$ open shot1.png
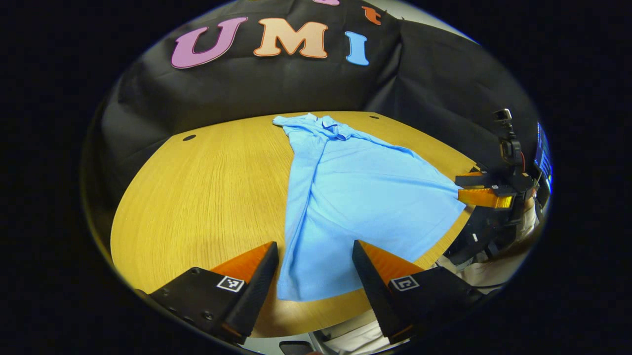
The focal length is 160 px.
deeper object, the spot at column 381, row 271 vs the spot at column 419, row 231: The spot at column 419, row 231
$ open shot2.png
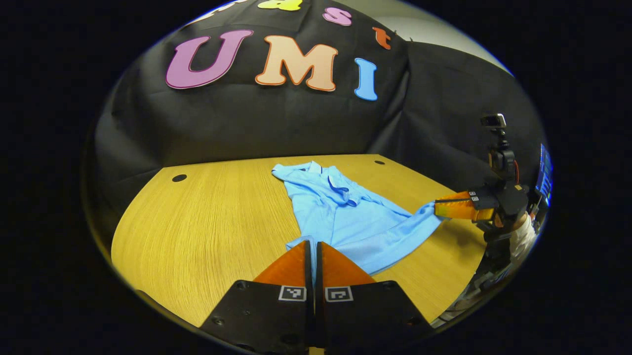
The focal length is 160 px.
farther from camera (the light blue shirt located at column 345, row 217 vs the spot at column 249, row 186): The spot at column 249, row 186
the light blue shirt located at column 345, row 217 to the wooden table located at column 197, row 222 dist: 29cm
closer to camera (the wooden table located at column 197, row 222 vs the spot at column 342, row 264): The spot at column 342, row 264
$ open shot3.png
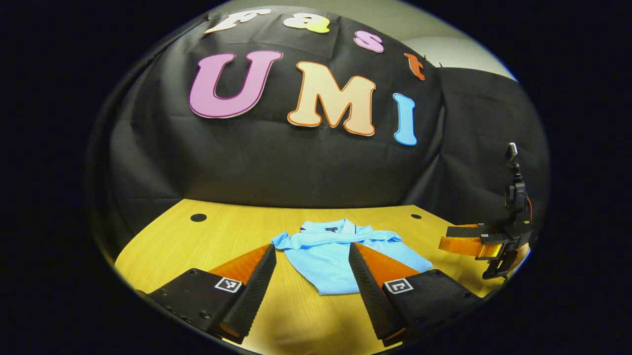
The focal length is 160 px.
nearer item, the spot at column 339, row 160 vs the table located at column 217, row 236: The table located at column 217, row 236
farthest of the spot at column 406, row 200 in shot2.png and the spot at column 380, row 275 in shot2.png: The spot at column 406, row 200 in shot2.png
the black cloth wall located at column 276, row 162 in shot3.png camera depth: 50cm
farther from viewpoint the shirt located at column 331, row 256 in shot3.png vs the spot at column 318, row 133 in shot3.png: The spot at column 318, row 133 in shot3.png
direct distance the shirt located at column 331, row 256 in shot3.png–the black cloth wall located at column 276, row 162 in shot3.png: 36cm
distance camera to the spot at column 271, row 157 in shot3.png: 49cm
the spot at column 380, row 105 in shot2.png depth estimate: 69cm
